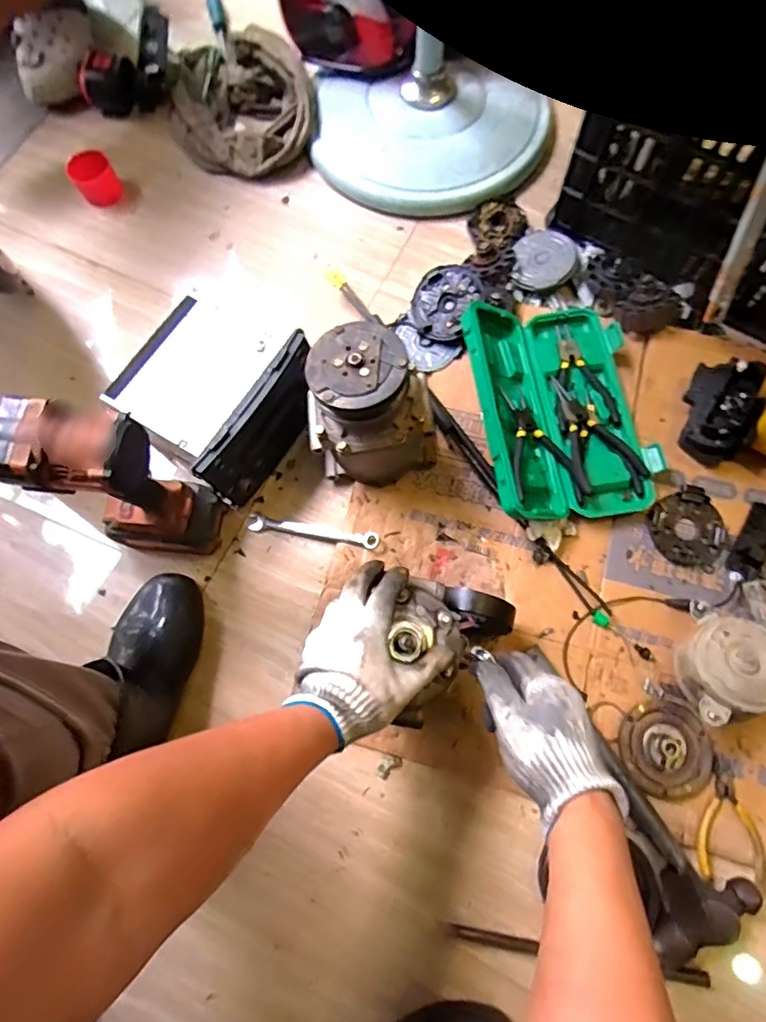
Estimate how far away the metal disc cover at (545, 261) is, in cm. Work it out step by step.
Edge pixels: (513, 265), (580, 265)
Physical size ≈ 9.6 cm
Size in pixels = 580 - 513 = 67 px
Focal length ≈ 550 px
Distance = focal length × physical size / size in pixels = 550 × 9.6 / 67 = 78.8 cm
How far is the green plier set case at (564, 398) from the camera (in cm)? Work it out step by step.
Edge pixels: (562, 311), (562, 521)
Physical size ≈ 26.5 cm
Size in pixels = 521 - 311 = 210 px
Distance = focal length × physical size / size in pixels = 550 × 26.5 / 210 = 69.4 cm
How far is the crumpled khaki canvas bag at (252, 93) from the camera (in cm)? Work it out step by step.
Edge pixels: (248, 25), (247, 180)
Physical size ≈ 25.5 cm
Size in pixels = √((248 - 247)² + (180 - 25)²) = 155 px
Distance = focal length × physical size / size in pixels = 550 × 25.5 / 155 = 90.5 cm
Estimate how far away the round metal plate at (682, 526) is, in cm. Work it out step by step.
Edge pixels: (669, 494), (711, 567)
Physical size ≈ 10.5 cm
Size in pixels = √((711 - 669)² + (567 - 494)²) = 84 px
Distance = focal length × physical size / size in pixels = 550 × 10.5 / 84 = 68.8 cm
